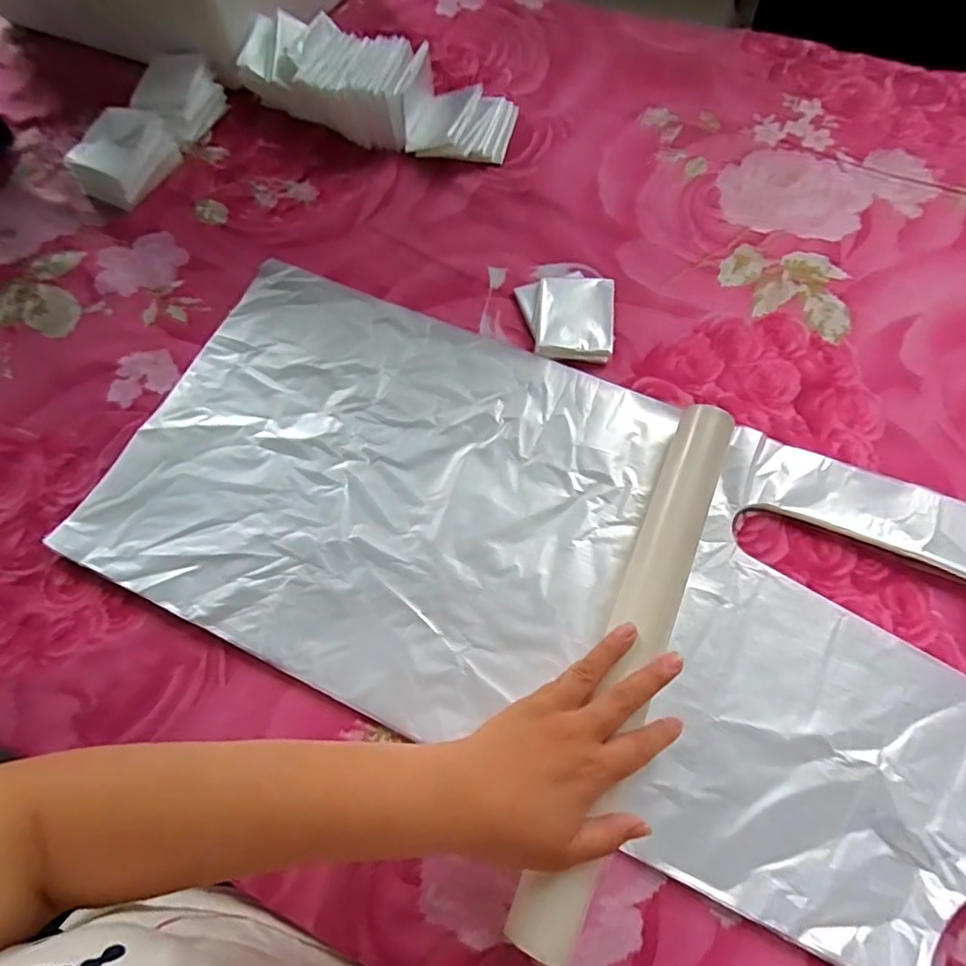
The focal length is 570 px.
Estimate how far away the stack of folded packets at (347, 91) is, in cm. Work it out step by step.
Opposite edges: (247, 39), (433, 96)
Physical size ≈ 20.7 cm
Size in pixels = √((433 - 247)² + (96 - 39)²) = 195 px
Depth = focal length · physical size / size in pixels = 570 · 20.7 / 195 = 60.5 cm
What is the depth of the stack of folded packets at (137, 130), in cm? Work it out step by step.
Opposite edges: (206, 61), (83, 190)
Physical size ≈ 18.1 cm
Size in pixels = √((206 - 83)² + (190 - 61)²) = 178 px
Depth = focal length · physical size / size in pixels = 570 · 18.1 / 178 = 58.0 cm
